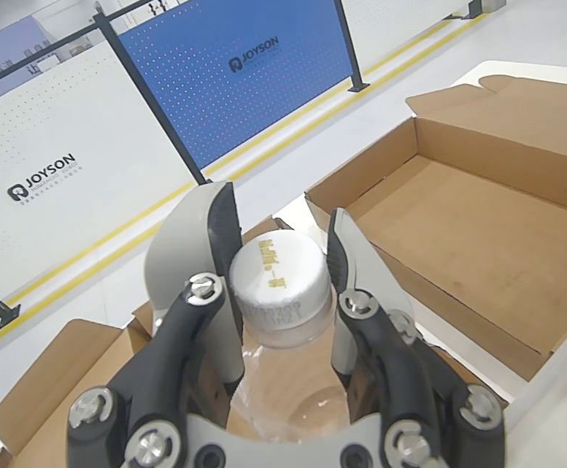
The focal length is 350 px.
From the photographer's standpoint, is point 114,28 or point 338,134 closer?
point 114,28

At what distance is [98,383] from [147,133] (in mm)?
2062

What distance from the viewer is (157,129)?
2179 mm

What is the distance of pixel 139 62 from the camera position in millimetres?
1955

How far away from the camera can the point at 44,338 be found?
1.91 metres

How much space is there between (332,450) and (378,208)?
1.480ft

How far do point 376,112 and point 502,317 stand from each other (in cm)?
222.0

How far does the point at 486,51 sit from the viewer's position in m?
2.36

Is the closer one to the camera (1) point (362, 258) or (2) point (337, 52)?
(1) point (362, 258)

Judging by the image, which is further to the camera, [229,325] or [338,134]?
[338,134]

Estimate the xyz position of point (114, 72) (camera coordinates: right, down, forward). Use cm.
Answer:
(-96.5, -92.0, 191.7)

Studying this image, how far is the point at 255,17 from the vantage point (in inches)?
84.54

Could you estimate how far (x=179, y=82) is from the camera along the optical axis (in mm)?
2114

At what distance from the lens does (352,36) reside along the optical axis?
99.94 inches

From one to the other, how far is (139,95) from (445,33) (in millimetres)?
2537

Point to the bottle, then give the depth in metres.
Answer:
[279, 281], 0.114 metres

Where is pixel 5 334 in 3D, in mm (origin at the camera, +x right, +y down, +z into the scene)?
(-1674, 603, 2056)

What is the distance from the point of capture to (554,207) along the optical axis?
389 mm
